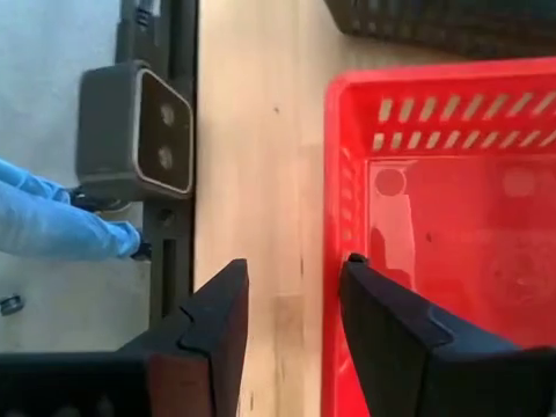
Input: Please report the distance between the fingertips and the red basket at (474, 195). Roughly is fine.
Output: 9 centimeters
